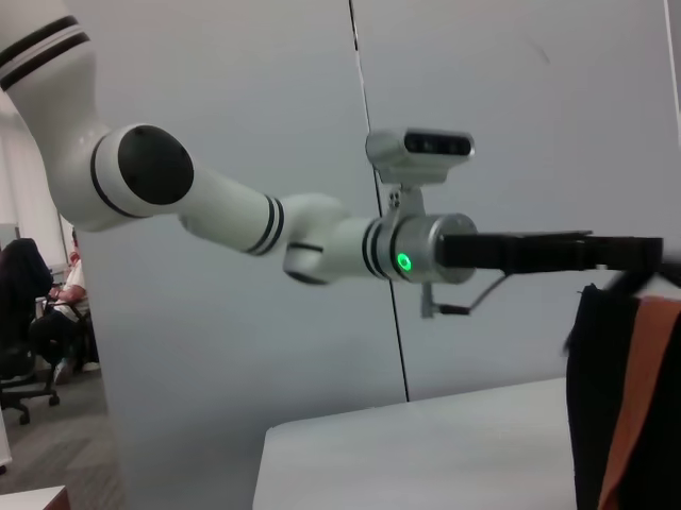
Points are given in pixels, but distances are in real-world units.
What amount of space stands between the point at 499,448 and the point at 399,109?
43.7 cm

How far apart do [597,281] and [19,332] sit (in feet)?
12.930

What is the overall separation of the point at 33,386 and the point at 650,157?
4.144m

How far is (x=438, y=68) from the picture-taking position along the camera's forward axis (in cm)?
83.7

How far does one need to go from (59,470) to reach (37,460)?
24.0 cm

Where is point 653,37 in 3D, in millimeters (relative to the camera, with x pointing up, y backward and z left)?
(284, -843, -397)

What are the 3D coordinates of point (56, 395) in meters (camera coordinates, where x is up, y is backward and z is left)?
(-0.849, -3.963, 1.771)

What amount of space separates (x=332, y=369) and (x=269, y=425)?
0.374 ft

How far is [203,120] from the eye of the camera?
0.831m

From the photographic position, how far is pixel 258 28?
2.698 ft

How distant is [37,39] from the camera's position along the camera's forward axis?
0.427 meters

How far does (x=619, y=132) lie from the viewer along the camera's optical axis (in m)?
0.853

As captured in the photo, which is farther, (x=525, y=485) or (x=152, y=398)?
(x=152, y=398)

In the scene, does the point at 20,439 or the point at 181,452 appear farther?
the point at 20,439

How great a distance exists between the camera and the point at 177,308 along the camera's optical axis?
0.854 m

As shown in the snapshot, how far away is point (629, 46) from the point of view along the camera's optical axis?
2.766 ft

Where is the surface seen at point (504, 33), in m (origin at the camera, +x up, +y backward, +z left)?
(0.288, -0.836, -0.202)

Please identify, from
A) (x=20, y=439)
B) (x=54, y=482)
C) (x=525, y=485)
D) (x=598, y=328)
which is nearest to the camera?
(x=598, y=328)

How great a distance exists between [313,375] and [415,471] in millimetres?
273

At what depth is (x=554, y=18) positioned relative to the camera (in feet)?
2.746

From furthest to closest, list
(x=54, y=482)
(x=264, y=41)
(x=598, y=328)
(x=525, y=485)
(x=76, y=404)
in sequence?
1. (x=76, y=404)
2. (x=54, y=482)
3. (x=264, y=41)
4. (x=525, y=485)
5. (x=598, y=328)

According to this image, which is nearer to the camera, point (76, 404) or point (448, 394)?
point (448, 394)

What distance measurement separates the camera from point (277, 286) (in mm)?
856
